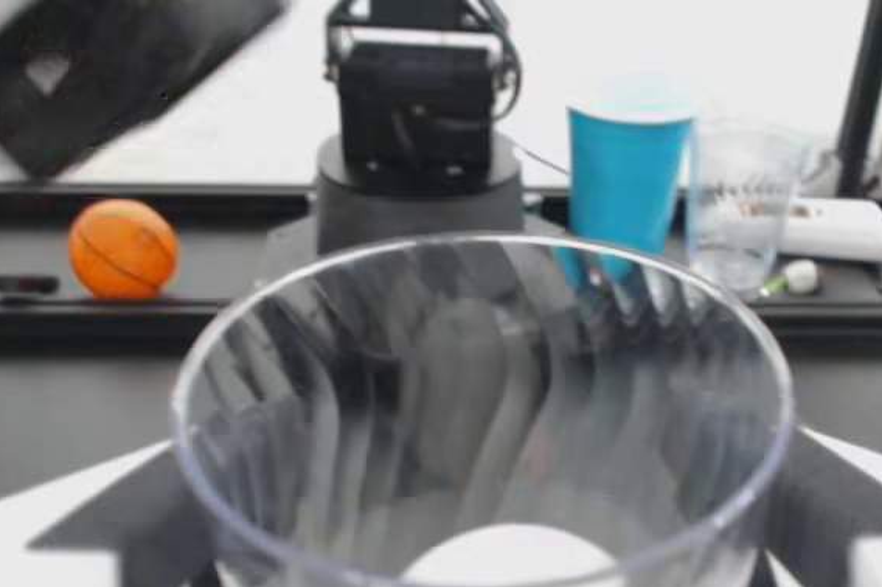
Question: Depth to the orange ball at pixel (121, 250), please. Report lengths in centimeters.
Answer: 59.0

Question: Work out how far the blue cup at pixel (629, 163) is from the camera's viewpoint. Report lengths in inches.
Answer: 24.4

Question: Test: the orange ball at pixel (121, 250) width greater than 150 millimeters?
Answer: Nope.

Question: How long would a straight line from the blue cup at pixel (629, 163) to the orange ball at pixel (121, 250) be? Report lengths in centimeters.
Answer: 31.3

